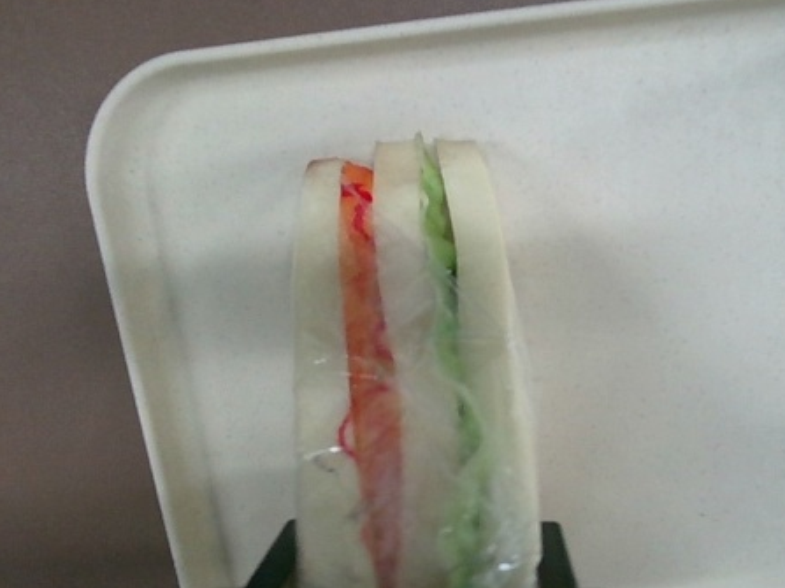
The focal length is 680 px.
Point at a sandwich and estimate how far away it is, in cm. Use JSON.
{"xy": [410, 464], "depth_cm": 12.5}
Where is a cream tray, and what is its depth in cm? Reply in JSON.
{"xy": [754, 257], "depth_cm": 18.2}
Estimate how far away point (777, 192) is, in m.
0.178
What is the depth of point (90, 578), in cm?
22.8
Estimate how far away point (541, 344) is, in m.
0.192
